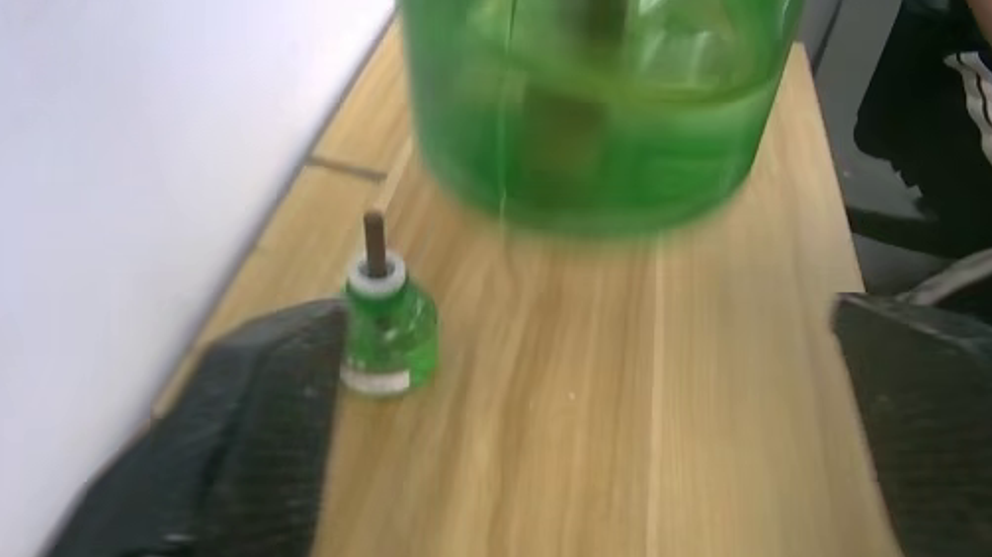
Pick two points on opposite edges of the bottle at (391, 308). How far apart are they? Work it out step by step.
Real size ≈ 5.7 cm
Edges: (389, 396), (393, 252)
Apparent size = √((393 - 389)² + (396 - 252)²) = 144 px
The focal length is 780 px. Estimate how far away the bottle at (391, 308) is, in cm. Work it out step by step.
Distance = focal length × real size / apparent size = 780 × 5.7 / 144 = 30.9 cm
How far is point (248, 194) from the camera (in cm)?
37.9
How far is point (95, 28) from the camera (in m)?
0.25
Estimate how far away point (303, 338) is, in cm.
8.6
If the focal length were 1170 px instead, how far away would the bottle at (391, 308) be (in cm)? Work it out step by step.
Distance = focal length × real size / apparent size = 1170 × 5.7 / 144 = 46.3 cm
